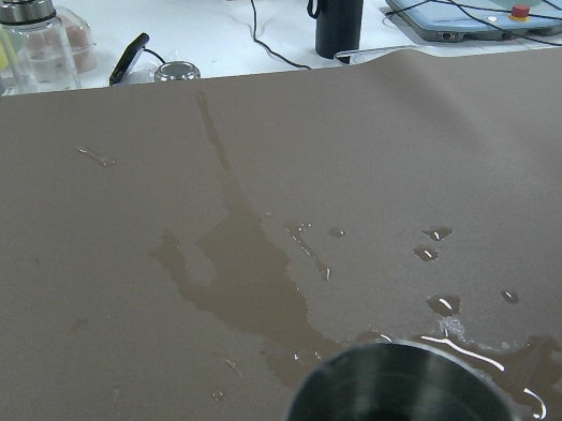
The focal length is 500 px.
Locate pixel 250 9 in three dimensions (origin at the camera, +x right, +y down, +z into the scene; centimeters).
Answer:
(-5.9, -39.1, 97.2)

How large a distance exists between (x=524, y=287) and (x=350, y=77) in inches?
11.05

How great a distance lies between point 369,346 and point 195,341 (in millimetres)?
157

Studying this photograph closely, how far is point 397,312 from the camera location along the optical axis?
0.259 m

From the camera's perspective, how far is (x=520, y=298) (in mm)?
267

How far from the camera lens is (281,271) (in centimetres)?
28.3

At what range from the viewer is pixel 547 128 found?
0.411 meters

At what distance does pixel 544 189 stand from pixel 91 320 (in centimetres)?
30.3

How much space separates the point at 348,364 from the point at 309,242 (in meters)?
0.195

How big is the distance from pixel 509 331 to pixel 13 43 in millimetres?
483

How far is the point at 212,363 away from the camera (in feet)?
0.775

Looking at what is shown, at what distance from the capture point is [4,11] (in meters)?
0.462

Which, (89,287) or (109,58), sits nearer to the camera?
(89,287)

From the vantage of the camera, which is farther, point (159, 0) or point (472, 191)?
point (159, 0)

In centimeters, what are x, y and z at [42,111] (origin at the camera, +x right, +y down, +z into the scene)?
(-20.1, -8.3, 42.9)

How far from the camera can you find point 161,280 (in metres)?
0.278

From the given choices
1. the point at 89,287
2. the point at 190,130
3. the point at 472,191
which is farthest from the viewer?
the point at 190,130

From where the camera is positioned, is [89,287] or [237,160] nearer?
[89,287]

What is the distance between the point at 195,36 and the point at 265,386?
74.8 centimetres

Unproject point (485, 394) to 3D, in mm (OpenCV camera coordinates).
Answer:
(41, 37, 98)

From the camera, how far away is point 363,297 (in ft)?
0.878

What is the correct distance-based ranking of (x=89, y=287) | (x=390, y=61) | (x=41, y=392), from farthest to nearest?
1. (x=390, y=61)
2. (x=89, y=287)
3. (x=41, y=392)

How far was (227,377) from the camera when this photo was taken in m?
0.230
